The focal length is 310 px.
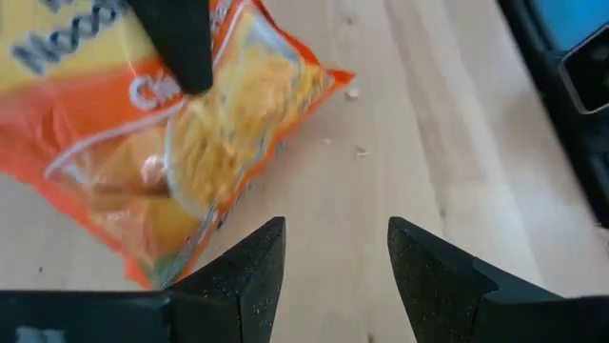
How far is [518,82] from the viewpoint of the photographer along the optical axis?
8.73 inches

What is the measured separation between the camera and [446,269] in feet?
0.225

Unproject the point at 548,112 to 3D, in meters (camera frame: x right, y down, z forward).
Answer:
(0.167, -0.043, 0.211)

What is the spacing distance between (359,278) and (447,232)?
5.9 cm

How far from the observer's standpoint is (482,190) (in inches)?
7.37

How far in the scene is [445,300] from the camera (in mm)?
69

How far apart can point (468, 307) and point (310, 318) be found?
105 mm

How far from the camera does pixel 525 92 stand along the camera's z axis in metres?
0.219

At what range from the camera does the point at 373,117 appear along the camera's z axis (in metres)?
0.197

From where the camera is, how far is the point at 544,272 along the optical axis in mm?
172

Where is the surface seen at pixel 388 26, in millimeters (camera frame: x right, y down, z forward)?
(60, -110, 227)

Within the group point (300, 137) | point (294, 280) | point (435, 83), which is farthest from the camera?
point (435, 83)

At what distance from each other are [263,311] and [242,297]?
1.8cm

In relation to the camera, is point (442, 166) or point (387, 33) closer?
point (442, 166)

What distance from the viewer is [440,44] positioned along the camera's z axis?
0.226 metres

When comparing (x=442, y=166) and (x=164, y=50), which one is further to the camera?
(x=442, y=166)

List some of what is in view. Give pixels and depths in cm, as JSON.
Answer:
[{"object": "packet", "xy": [171, 143], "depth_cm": 11.2}]

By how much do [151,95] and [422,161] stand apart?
0.151 metres
